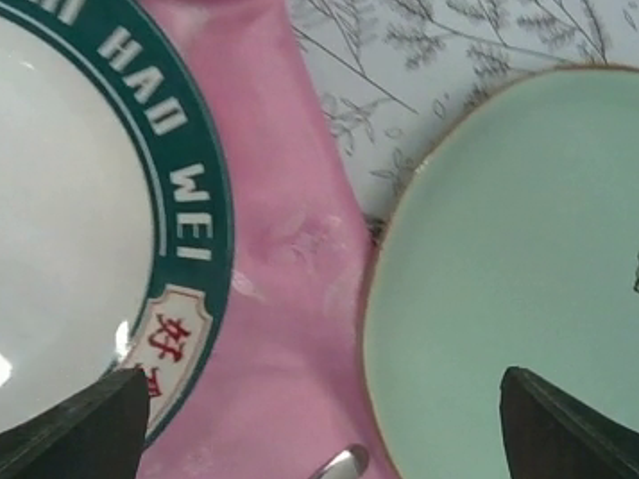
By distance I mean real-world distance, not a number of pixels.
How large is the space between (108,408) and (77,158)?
132mm

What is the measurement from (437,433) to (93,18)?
18.9 cm

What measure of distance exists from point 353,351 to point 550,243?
3.77 inches

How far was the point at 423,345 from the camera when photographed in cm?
27.0

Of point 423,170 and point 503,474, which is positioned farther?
point 503,474

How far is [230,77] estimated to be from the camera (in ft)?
0.790

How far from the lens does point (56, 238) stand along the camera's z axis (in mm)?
232

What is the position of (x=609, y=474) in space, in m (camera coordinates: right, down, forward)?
(0.037, 0.030, 0.087)

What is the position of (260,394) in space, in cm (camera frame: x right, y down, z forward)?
(-2.2, 5.7, 25.6)

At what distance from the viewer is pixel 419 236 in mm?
269

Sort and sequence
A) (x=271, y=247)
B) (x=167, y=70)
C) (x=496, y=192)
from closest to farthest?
(x=167, y=70) < (x=271, y=247) < (x=496, y=192)

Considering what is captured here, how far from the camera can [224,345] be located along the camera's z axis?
0.251 metres

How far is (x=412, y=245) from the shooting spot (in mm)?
267

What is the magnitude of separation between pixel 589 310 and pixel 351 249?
0.374 feet

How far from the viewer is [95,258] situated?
0.235 meters

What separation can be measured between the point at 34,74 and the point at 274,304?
0.109 metres

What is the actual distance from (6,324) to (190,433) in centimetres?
7.3

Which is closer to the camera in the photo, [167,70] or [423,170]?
[167,70]

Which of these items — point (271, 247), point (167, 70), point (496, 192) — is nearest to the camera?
point (167, 70)

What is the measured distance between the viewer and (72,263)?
0.234 meters

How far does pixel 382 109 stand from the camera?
26.8cm

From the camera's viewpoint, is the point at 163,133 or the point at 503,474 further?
the point at 503,474

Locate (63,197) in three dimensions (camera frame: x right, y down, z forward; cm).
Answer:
(-8.4, -1.3, 23.2)
